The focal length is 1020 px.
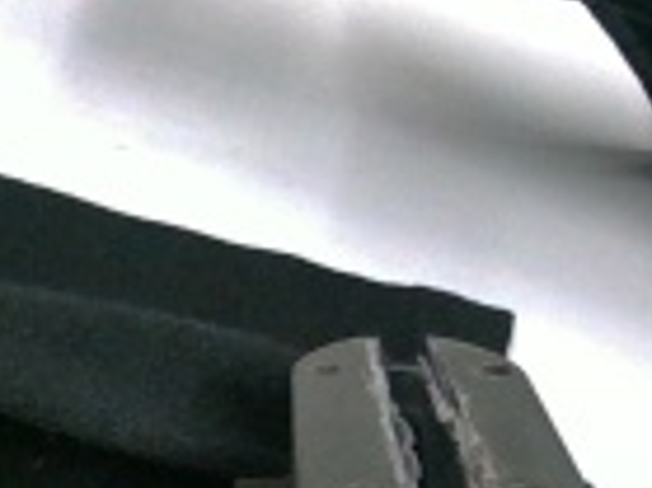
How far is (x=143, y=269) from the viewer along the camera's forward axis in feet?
0.585

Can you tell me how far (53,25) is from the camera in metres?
0.220

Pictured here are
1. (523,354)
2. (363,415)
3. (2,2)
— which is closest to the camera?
(363,415)

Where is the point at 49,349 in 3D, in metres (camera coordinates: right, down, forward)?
(-0.043, 0.016, 0.156)

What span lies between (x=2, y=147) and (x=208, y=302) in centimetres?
5.3

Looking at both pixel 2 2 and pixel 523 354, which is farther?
pixel 2 2

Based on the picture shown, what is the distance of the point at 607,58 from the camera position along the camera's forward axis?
0.869ft

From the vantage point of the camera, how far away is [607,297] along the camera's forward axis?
0.687 ft

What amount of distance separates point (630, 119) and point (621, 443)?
95 millimetres

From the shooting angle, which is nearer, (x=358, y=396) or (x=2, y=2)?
(x=358, y=396)

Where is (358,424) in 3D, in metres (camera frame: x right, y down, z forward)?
(0.003, 0.017, 0.095)

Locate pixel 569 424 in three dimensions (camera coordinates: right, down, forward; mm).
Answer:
(45, 33, 185)

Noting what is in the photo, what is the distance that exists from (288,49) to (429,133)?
0.037 metres

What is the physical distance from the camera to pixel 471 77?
0.245m

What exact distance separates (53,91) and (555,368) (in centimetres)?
11.3

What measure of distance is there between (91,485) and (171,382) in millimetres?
21

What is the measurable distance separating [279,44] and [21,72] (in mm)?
58

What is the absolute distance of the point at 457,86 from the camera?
24.2cm

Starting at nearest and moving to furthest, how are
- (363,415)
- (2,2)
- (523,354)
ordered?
(363,415) → (523,354) → (2,2)

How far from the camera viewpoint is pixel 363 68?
0.778 feet

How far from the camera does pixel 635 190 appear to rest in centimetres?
23.4

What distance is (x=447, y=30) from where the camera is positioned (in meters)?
0.255

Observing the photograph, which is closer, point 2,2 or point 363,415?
point 363,415
